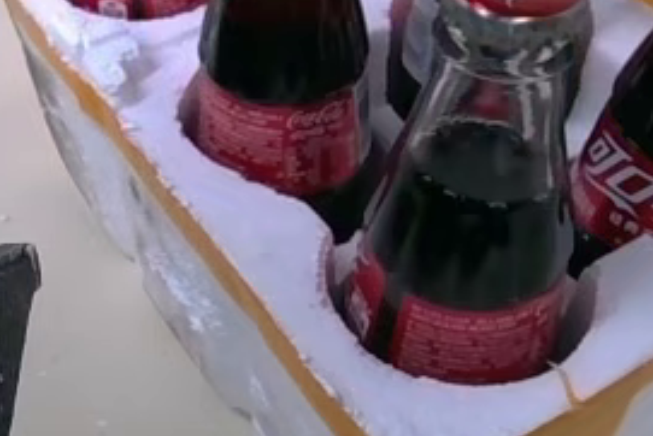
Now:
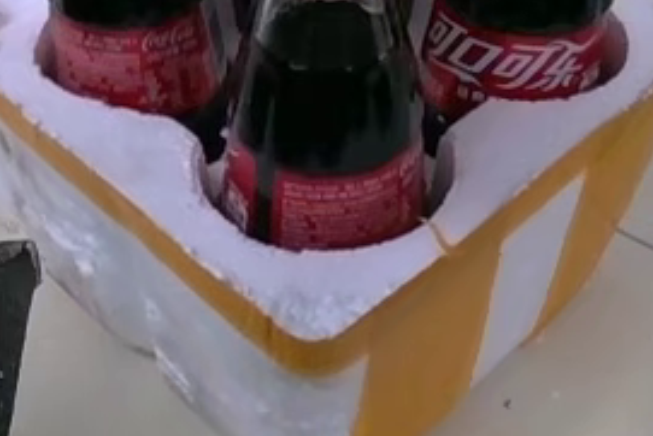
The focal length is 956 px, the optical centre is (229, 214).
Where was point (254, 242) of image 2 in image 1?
[372, 357]
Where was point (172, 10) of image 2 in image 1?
[323, 92]
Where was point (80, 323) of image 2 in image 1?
[182, 368]
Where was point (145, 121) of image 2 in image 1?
[279, 202]
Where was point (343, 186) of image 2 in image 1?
[474, 320]
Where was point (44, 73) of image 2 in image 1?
[185, 131]
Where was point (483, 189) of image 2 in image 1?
[622, 339]
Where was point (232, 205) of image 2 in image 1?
[355, 311]
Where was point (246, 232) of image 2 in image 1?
[366, 344]
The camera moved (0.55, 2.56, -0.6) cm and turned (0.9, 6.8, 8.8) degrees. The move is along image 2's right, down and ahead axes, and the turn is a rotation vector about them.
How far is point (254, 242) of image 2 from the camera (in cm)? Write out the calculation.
In image 1: (372, 357)
Lens distortion: small
With the camera's turn undone = (372, 357) rotated by (-0.9, -6.8, -8.8) degrees = (279, 356)
Shift in y = 356 - 242 = 114 px
Pixels from centre = 356 - 214 = 142 px
Depth = (focal length * move down - pixels from centre * move ahead) / shift = (956 * 2.56 - 142 * (-0.6)) / 114 = (2447.36 - (-85.2)) / 114 = 2532.56 / 114 = 22.2 cm
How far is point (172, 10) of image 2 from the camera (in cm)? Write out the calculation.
In image 1: (323, 92)
Lens distortion: small
With the camera's turn undone = (323, 92) rotated by (-0.9, -6.8, -8.8) degrees = (191, 103)
Shift in y = 103 - 10 = 93 px
Pixels from centre = 103 - 214 = -111 px
Depth = (focal length * move down - pixels from centre * move ahead) / shift = (956 * 2.56 - (-111) * (-0.6)) / 93 = (2447.36 - 66.6) / 93 = 2380.76 / 93 = 25.6 cm
